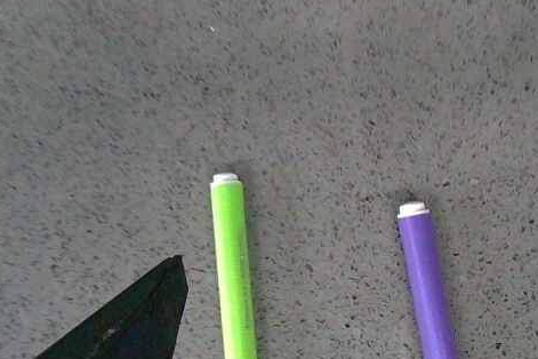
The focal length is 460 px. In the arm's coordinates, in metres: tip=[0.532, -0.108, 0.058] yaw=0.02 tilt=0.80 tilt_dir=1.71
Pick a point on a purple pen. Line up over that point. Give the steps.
Purple pen: at (415, 218)
Spot straight below the gripper: (366, 293)
Offset right in the image ≈ 0.023 m
Offset up in the image ≈ 0.034 m
Image right, in the arm's axes = (cos(yaw), sin(yaw)) = (cos(0.02), sin(0.02)) = (1.000, 0.020)
Image up, in the arm's axes = (-sin(yaw), cos(yaw)) = (-0.020, 1.000)
Move = offset right × image right + offset up × image up = 0.023 × (1.000, 0.020) + 0.034 × (-0.020, 1.000) = (0.022, 0.034) m
Target = tip + move = (0.532, -0.108) + (0.022, 0.034) = (0.554, -0.074) m
Length of the move = √(0.022² + 0.034²) = 0.040 m
Already lined up (within 0.02 m)? 0.040 ≥ 0.02, so no
